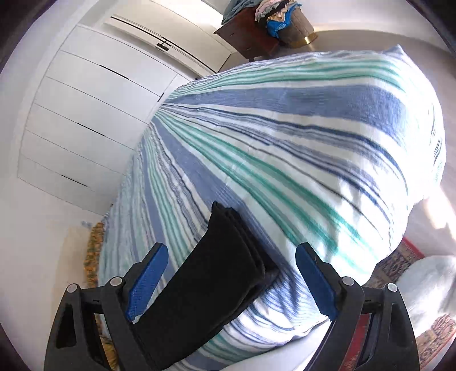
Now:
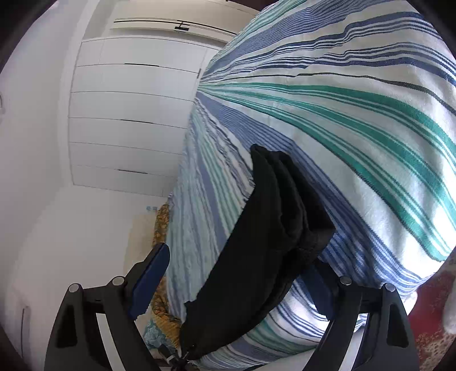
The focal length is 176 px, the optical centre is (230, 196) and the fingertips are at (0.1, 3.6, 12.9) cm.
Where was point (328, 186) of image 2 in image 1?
[267, 241]
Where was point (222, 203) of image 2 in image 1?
[170, 237]
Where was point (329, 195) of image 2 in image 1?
[266, 246]
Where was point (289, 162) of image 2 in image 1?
[239, 217]
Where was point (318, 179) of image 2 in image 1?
[260, 235]
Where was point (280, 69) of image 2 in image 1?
[245, 136]
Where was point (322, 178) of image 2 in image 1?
[263, 235]
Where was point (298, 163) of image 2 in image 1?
[245, 218]
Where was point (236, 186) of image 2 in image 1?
[187, 226]
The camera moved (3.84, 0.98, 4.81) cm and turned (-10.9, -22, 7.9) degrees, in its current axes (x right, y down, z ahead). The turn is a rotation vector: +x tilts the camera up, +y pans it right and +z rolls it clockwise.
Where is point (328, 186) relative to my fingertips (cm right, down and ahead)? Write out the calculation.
Match in image 1: (267, 241)
Lens distortion: too large to triangulate
Estimated depth ~ 11.1 cm
Right of the camera ~ 7.0 cm
Down from the camera ~ -0.7 cm
From the fingertips = (right, down, depth) - fingertips = (7.0, -0.7, 11.1) - (0.1, 3.6, 12.9) = (6.9, -4.3, -1.8) cm
Between the fingers? no
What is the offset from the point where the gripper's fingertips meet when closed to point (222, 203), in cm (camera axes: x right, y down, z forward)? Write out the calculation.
Match in image 1: (170, 237)
Lens distortion: too large to triangulate
Estimated depth ~ 33.2 cm
Right of the camera = (x - centre x) * depth / focal length = (222 - 230) * 33.2 / 176 = -1.5 cm
Down from the camera = (y - centre y) * depth / focal length = (203 - 196) * 33.2 / 176 = 1.3 cm
From the fingertips = (right, down, depth) - fingertips = (-1.5, 1.3, 33.2) - (0.1, 3.6, 12.9) = (-1.6, -2.3, 20.3) cm
Between the fingers? no
